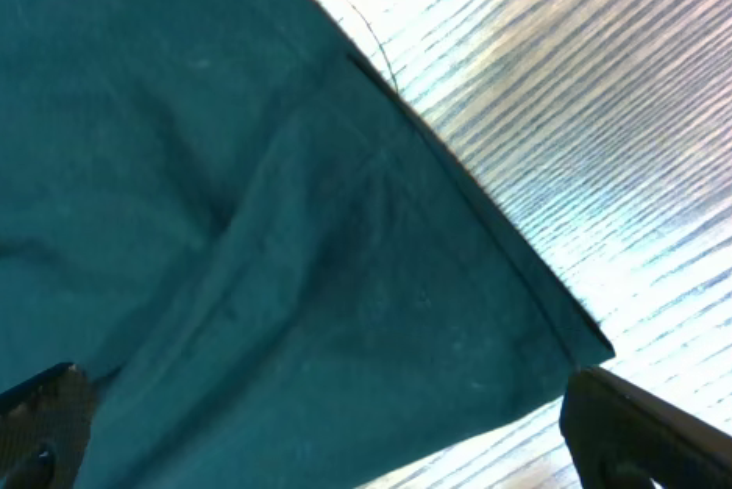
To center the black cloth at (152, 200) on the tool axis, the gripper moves 8 cm left and 2 cm down.
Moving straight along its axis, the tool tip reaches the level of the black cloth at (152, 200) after 13 cm.
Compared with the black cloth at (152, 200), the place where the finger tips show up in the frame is lower.
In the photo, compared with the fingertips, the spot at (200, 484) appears lower.
